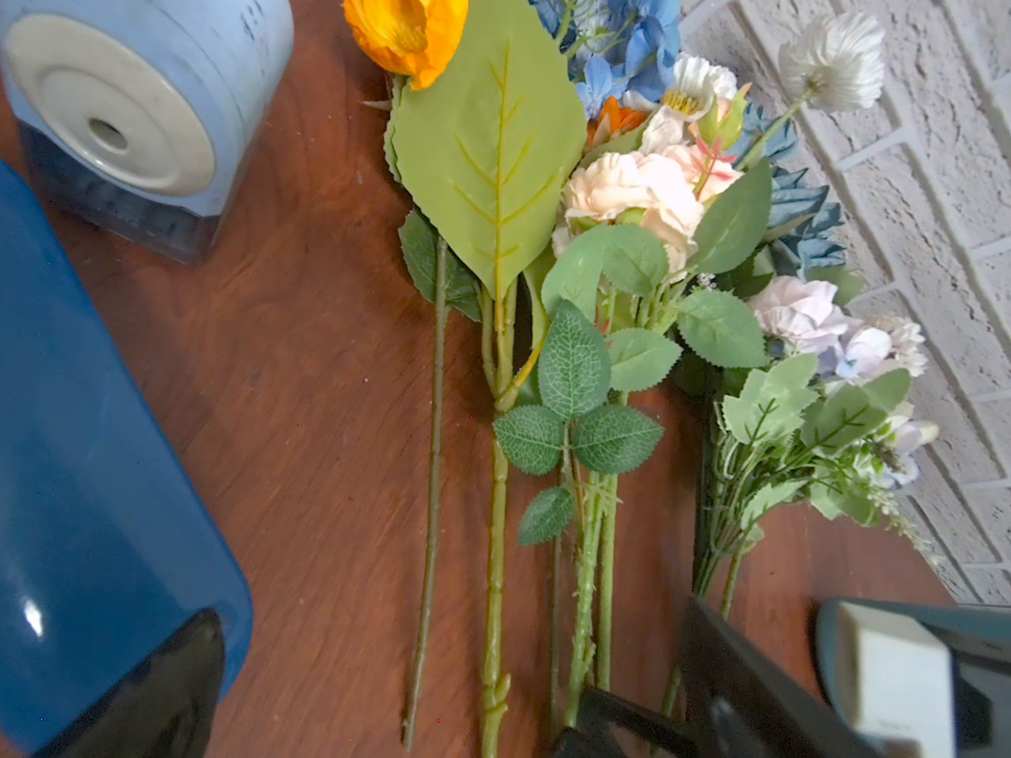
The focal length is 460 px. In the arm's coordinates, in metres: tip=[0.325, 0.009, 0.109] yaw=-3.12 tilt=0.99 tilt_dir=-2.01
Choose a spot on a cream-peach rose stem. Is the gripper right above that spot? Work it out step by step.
Cream-peach rose stem: at (439, 288)
Going straight down, the gripper lands at: (295, 603)
Offset right in the image ≈ 0.045 m
Offset up in the image ≈ 0.124 m
Image right, in the arm's axes = (cos(yaw), sin(yaw)) = (cos(-3.12), sin(-3.12)) = (-1.000, -0.022)
Image up, in the arm's axes = (-sin(yaw), cos(yaw)) = (0.022, -1.000)
Move = offset right × image right + offset up × image up = 0.045 × (-1.000, -0.022) + 0.124 × (0.022, -1.000) = (-0.042, -0.125) m
New position = tip + move = (0.325, 0.009) + (-0.042, -0.125) = (0.283, -0.116) m
Distance to move = √((-0.042)² + (-0.125)²) = 0.132 m
Lined up (within 0.02 m)? 0.132 ≥ 0.02, so no
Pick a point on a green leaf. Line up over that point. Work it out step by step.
Green leaf: at (617, 436)
Going straight down, the gripper lands at: (295, 603)
Offset right in the image ≈ 0.125 m
Offset up in the image ≈ 0.062 m
Image right, in the arm's axes = (cos(yaw), sin(yaw)) = (cos(-3.12), sin(-3.12)) = (-1.000, -0.022)
Image up, in the arm's axes = (-sin(yaw), cos(yaw)) = (0.022, -1.000)
Move = offset right × image right + offset up × image up = 0.125 × (-1.000, -0.022) + 0.062 × (0.022, -1.000) = (-0.124, -0.065) m
New position = tip + move = (0.325, 0.009) + (-0.124, -0.065) = (0.201, -0.056) m
Distance to move = √((-0.124)² + (-0.065)²) = 0.140 m
Lined up before moving (within 0.02 m)? 0.140 ≥ 0.02, so no
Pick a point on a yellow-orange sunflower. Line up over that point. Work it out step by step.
Yellow-orange sunflower: at (407, 11)
Going straight down, the gripper lands at: (295, 603)
Offset right in the image ≈ -0.005 m (measured parallel to the ground, though from here the point appears right of the landing spot)
Offset up in the image ≈ 0.199 m
Image right, in the arm's axes = (cos(yaw), sin(yaw)) = (cos(-3.12), sin(-3.12)) = (-1.000, -0.022)
Image up, in the arm's axes = (-sin(yaw), cos(yaw)) = (0.022, -1.000)
Move = offset right × image right + offset up × image up = -0.005 × (-1.000, -0.022) + 0.199 × (0.022, -1.000) = (0.009, -0.199) m
New position = tip + move = (0.325, 0.009) + (0.009, -0.199) = (0.334, -0.190) m
Distance to move = √(0.009² + (-0.199)²) = 0.199 m
Lined up before moving (within 0.02 m)? 0.199 ≥ 0.02, so no
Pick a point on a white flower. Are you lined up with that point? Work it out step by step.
White flower: at (832, 62)
Going straight down, the gripper lands at: (295, 603)
Offset right in the image ≈ 0.263 m
Offset up in the image ≈ 0.289 m
Image right, in the arm's axes = (cos(yaw), sin(yaw)) = (cos(-3.12), sin(-3.12)) = (-1.000, -0.022)
Image up, in the arm's axes = (-sin(yaw), cos(yaw)) = (0.022, -1.000)
Move = offset right × image right + offset up × image up = 0.263 × (-1.000, -0.022) + 0.289 × (0.022, -1.000) = (-0.257, -0.295) m
New position = tip + move = (0.325, 0.009) + (-0.257, -0.295) = (0.068, -0.286) m
Distance to move = √((-0.257)² + (-0.295)²) = 0.391 m
Lined up (within 0.02 m)? 0.391 ≥ 0.02, so no
